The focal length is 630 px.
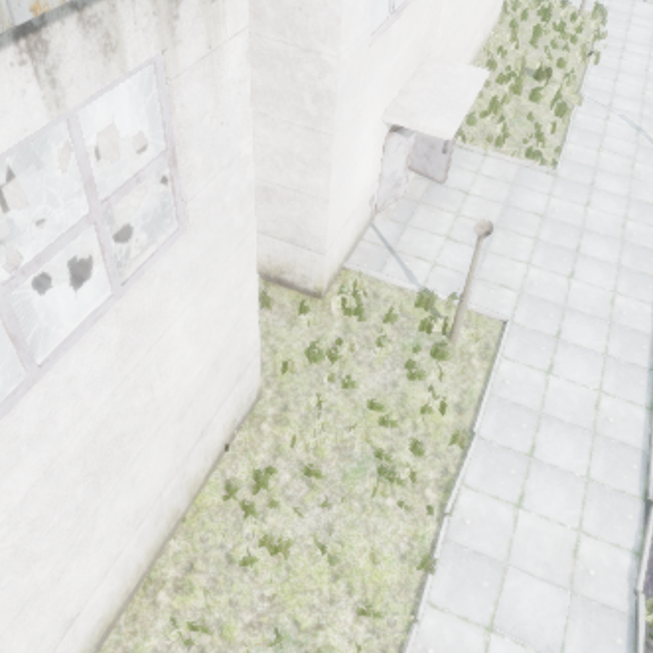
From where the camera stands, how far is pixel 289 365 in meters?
11.9

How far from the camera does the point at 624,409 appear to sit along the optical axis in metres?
11.7

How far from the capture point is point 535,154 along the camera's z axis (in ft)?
55.1

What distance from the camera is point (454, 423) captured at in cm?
1136

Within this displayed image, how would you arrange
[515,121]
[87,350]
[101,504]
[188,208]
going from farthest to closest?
1. [515,121]
2. [101,504]
3. [188,208]
4. [87,350]

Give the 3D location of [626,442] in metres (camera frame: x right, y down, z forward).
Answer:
(5.48, 2.08, 11.21)

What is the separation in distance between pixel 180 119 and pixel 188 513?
20.8ft

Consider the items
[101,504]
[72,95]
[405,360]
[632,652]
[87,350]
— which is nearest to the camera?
[72,95]

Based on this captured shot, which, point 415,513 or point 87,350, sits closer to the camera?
point 87,350

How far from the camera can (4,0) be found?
3417mm

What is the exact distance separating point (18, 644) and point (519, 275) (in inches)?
441

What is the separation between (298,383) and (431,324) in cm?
288

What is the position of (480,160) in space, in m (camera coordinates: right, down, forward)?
(4.32, -4.66, 16.95)

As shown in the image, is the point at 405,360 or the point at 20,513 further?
the point at 405,360

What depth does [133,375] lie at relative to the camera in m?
7.04

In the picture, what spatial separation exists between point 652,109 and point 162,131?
19046 millimetres

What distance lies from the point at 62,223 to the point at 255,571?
603 cm

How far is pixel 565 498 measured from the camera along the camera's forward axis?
34.4ft

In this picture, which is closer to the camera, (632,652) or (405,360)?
(632,652)

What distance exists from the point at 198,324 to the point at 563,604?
6.68 m

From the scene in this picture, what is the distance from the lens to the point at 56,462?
248 inches

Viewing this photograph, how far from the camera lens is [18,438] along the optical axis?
18.5 ft

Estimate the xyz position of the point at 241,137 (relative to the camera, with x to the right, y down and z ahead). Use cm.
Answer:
(-96, -223, 731)
